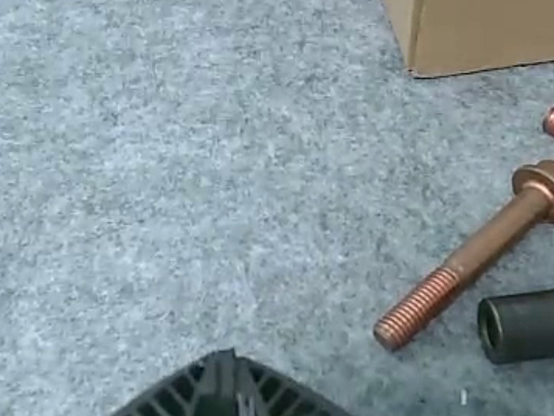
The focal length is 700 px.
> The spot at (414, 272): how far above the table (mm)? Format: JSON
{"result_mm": 0}
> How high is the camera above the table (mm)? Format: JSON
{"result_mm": 180}
